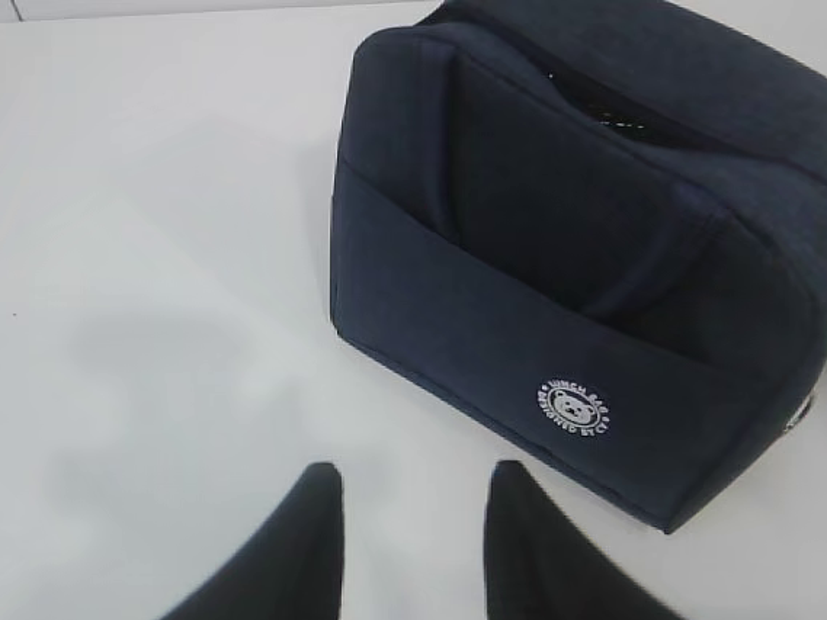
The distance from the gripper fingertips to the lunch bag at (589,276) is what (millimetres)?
92 mm
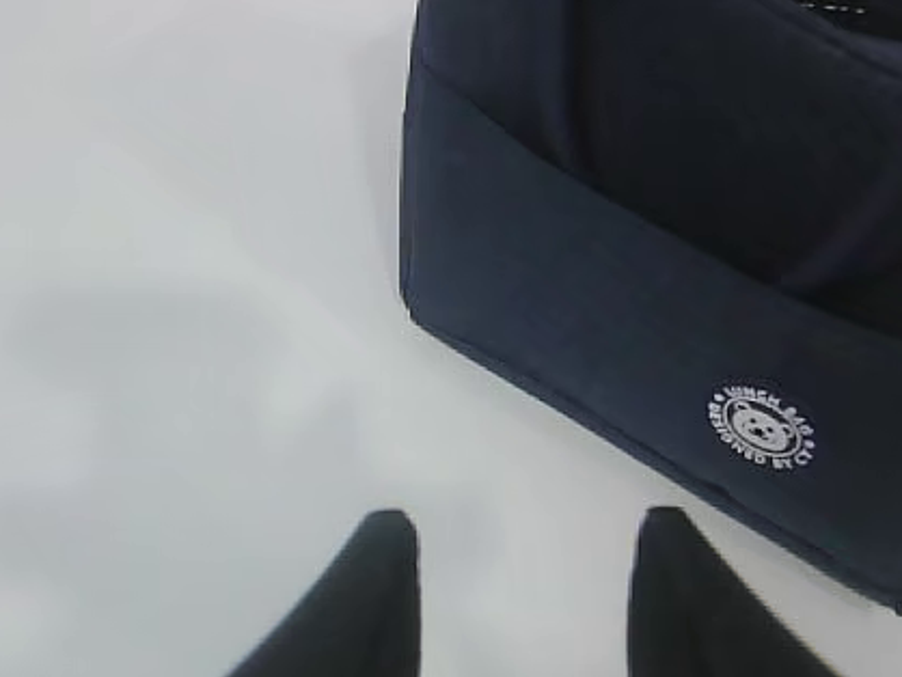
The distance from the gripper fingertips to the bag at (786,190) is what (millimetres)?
91 mm
